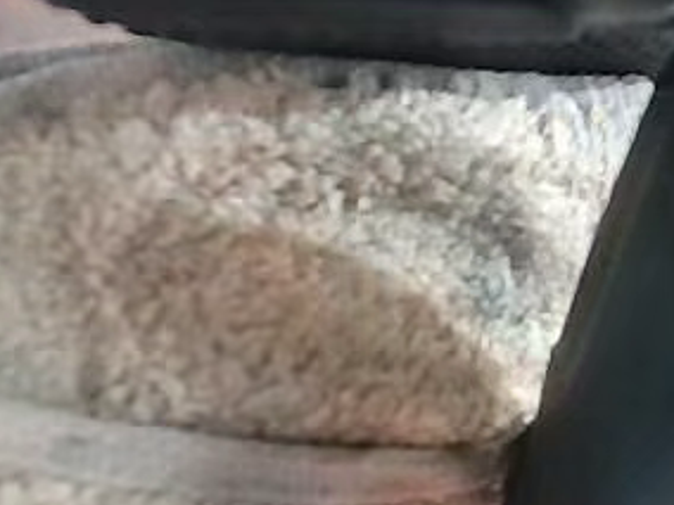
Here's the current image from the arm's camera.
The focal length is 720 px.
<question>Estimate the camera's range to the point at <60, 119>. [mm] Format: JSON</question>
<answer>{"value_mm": 85}</answer>
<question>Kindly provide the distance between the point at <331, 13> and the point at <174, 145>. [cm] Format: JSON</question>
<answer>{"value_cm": 2.5}</answer>
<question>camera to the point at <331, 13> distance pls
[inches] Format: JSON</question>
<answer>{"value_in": 2.6}</answer>
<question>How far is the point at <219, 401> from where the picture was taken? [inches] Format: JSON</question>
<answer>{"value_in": 3.4}</answer>
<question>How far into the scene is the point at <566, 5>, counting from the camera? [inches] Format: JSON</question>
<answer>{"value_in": 2.3}</answer>
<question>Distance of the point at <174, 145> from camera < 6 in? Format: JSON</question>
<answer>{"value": true}</answer>
